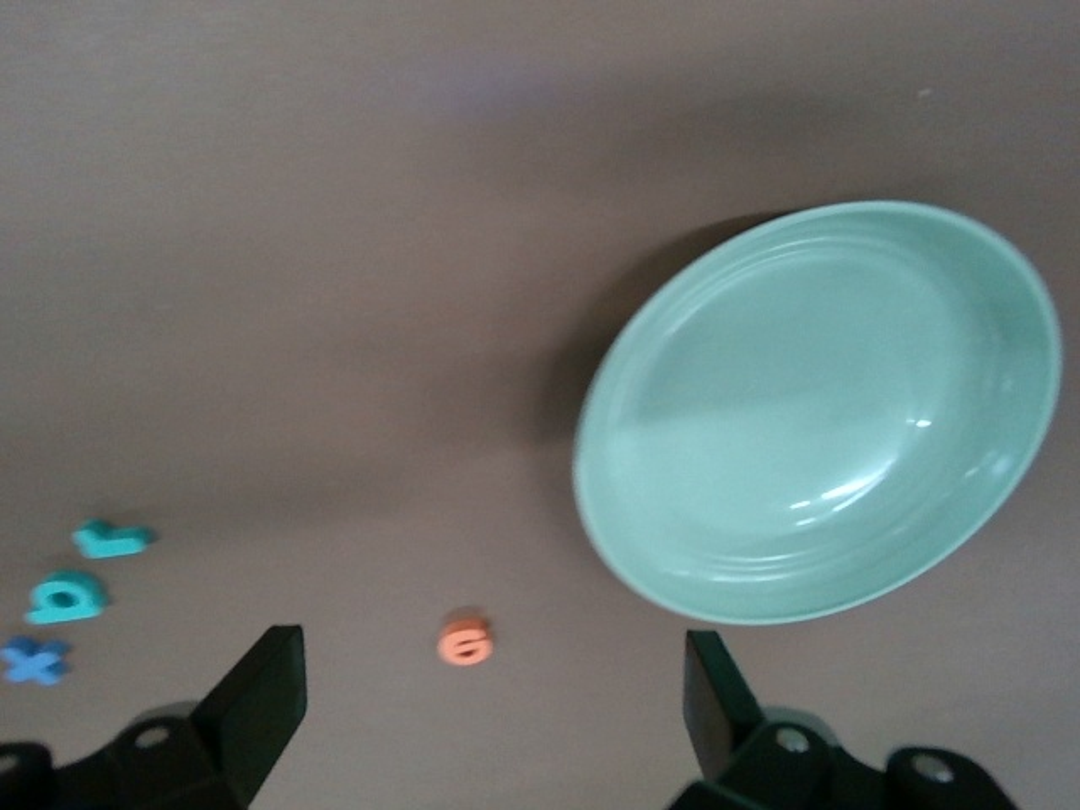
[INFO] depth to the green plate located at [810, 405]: 28.2 cm
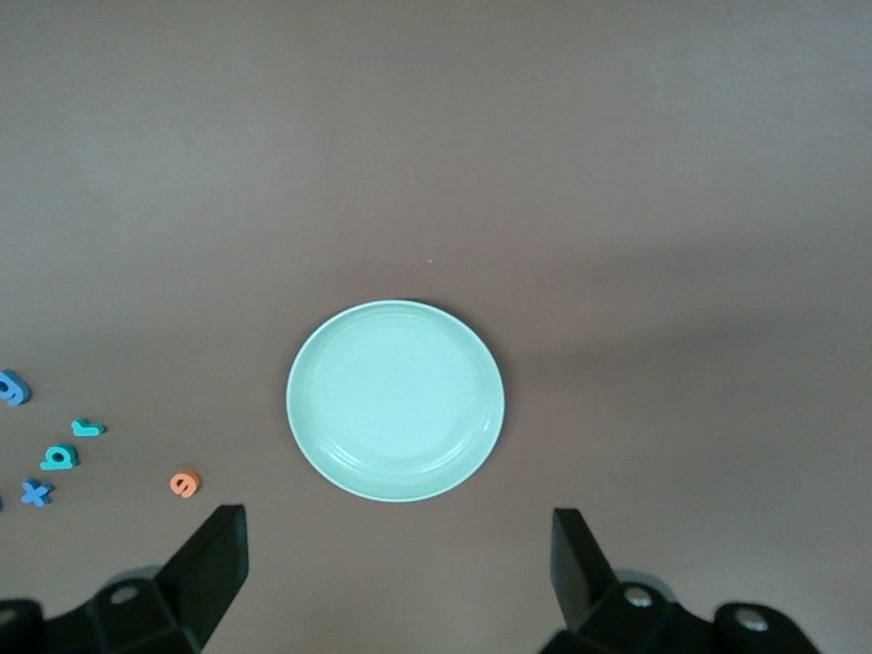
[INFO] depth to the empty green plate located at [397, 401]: 50.3 cm
